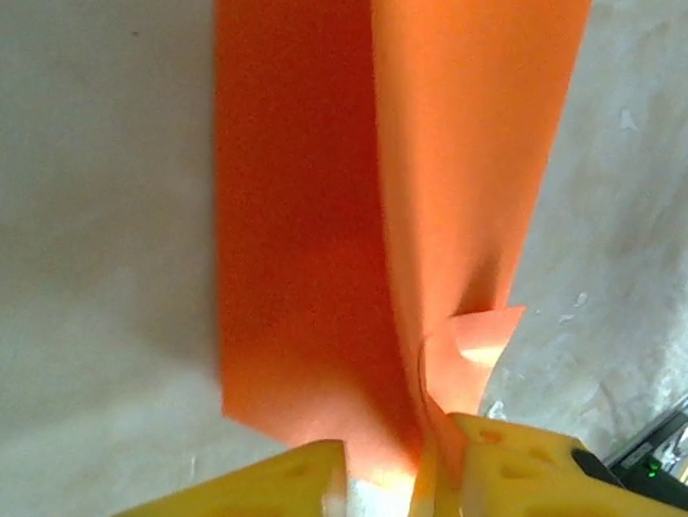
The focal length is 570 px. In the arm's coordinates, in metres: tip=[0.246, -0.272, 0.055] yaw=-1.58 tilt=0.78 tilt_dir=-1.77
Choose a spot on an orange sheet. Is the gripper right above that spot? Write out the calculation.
Orange sheet: at (398, 46)
Going straight down, the gripper lands at: (269, 349)
Gap right in the picture ≈ 0.036 m
Gap up in the picture ≈ 0.054 m
Picture right, in the arm's axes = (cos(yaw), sin(yaw)) = (cos(-1.58), sin(-1.58)) = (-0.009, -1.000)
Picture up, in the arm's axes = (-sin(yaw), cos(yaw)) = (1.000, -0.009)
Move = gap right · picture right + gap up · picture up = 0.036 · (-0.009, -1.000) + 0.054 · (1.000, -0.009) = (0.054, -0.036) m
New position = tip + move = (0.246, -0.272) + (0.054, -0.036) = (0.300, -0.308) m
Length of the move = √(0.054² + (-0.036)²) = 0.065 m
Lined up (within 0.02 m)? 0.065 ≥ 0.02, so no
